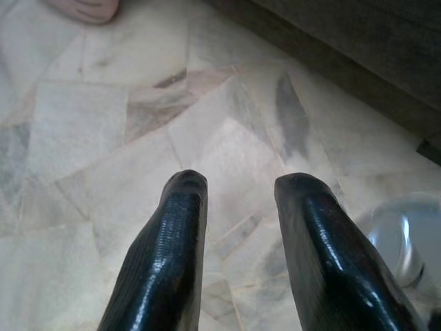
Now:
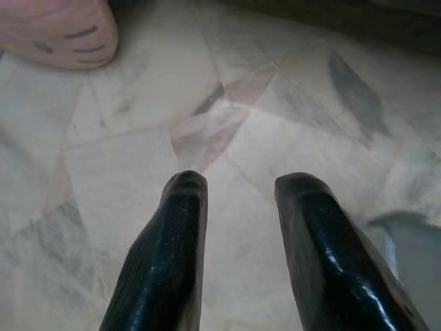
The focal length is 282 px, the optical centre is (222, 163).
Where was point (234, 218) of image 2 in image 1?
[151, 182]
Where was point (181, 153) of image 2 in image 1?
[131, 115]
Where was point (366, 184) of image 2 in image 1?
[271, 191]
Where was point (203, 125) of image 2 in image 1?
[158, 98]
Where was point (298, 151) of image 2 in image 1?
[225, 144]
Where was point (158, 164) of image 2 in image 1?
[109, 117]
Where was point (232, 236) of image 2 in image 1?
[144, 196]
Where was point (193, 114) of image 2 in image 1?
[154, 86]
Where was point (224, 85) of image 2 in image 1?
[187, 71]
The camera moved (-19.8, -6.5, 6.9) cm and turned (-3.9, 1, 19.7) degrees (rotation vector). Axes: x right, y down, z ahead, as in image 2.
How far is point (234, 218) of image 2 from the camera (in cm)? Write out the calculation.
In image 1: (151, 182)
Lens distortion: small
With the camera's turn undone = (151, 182) rotated by (3.9, -1, -19.7) degrees = (154, 187)
Shift in x = 154 - 234 = -80 px
Pixels from centre = 154 - 222 = -68 px
Depth = (focal length × move right - pixels from centre × move ahead) / shift = (282 × (-19.8) - (-68) × 6.9) / (-80) = (-5583.6 - (-469.2)) / (-80) = -5114.4 / (-80) = 63.9 cm
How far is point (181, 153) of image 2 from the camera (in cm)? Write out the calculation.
In image 1: (131, 115)
Lens distortion: small
With the camera's turn undone = (131, 115) rotated by (3.9, -1, -19.7) degrees = (110, 130)
Shift in x = 110 - 181 = -71 px
Pixels from centre = 110 - 222 = -112 px
Depth = (focal length × move right - pixels from centre × move ahead) / shift = (282 × (-19.8) - (-112) × 6.9) / (-71) = (-5583.6 - (-772.8)) / (-71) = -4810.8 / (-71) = 67.8 cm
